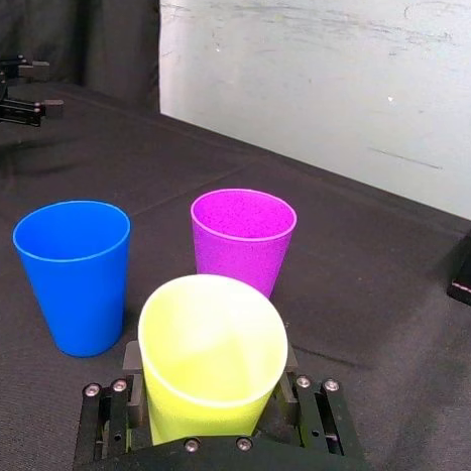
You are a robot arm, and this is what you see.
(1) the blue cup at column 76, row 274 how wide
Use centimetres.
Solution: Probably around 5.3 cm.
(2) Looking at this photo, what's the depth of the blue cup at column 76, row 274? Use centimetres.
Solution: The camera is 20.0 cm from the blue cup at column 76, row 274.
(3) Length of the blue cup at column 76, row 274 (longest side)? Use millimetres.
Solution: I'd say 95 mm.
